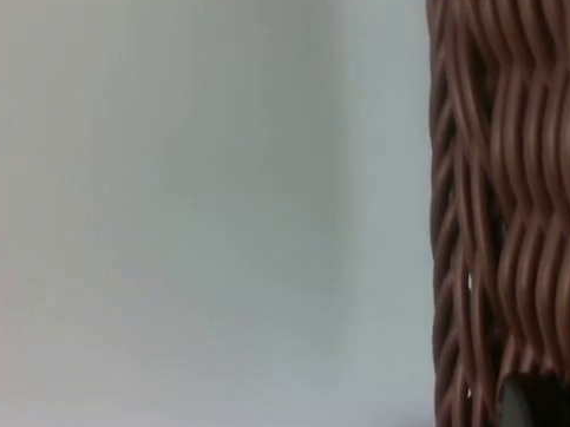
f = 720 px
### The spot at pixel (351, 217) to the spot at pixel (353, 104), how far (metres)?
About 0.059 m, straight-line.

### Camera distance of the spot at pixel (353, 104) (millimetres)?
379 mm or so.

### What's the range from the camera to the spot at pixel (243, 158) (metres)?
About 0.347 m.

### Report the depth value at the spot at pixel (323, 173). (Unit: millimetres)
Estimated at 371 mm.

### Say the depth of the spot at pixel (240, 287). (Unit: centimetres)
It's 34.8 cm away.

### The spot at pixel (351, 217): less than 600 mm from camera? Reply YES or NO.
YES

